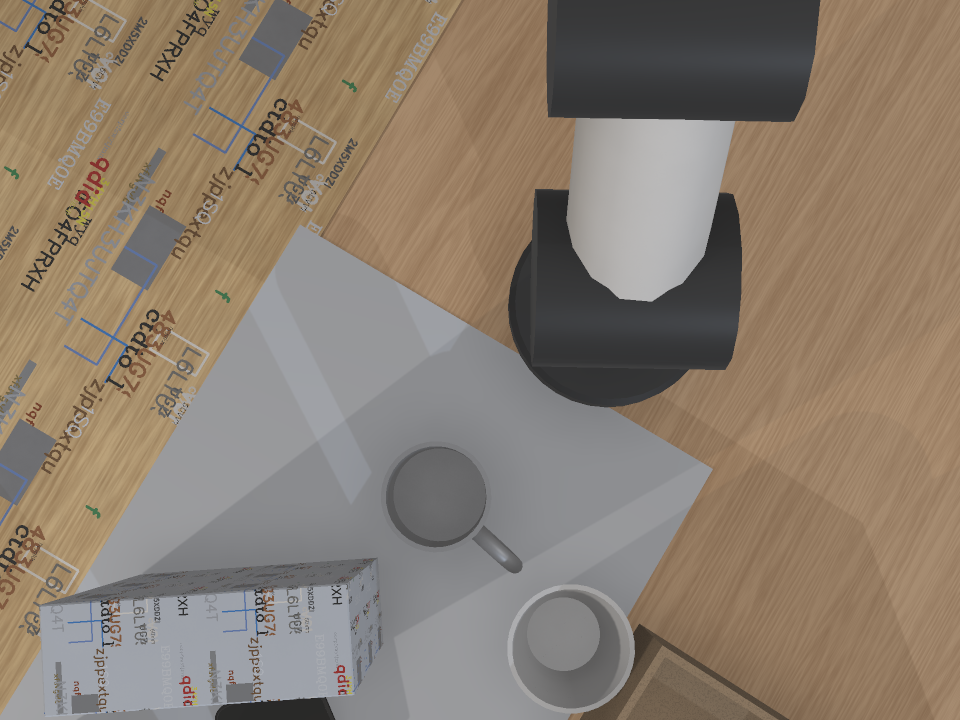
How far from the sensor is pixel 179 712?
0.943 m

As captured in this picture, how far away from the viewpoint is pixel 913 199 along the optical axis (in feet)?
3.184

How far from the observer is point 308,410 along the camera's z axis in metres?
0.959

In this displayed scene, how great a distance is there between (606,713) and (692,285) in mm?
273

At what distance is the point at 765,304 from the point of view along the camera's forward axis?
0.965 m

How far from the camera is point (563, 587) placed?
86.8 centimetres

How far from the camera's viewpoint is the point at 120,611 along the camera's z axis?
72.9cm

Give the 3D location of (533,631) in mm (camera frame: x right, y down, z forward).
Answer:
(35, 178, 943)

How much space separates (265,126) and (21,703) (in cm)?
99.2

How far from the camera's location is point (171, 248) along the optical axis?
5.836 ft

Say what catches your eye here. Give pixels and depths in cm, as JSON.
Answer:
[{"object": "box", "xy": [212, 638], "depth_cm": 72.8}]

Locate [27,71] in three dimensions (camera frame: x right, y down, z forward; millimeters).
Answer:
(-563, -359, 1796)

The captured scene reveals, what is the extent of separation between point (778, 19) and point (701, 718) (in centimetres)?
50.7

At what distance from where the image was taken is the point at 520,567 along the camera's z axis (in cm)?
89.6

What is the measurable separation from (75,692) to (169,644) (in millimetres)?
53

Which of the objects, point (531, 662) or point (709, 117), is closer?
point (709, 117)

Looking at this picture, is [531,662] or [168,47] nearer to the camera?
[531,662]

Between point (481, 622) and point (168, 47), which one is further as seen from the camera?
point (168, 47)
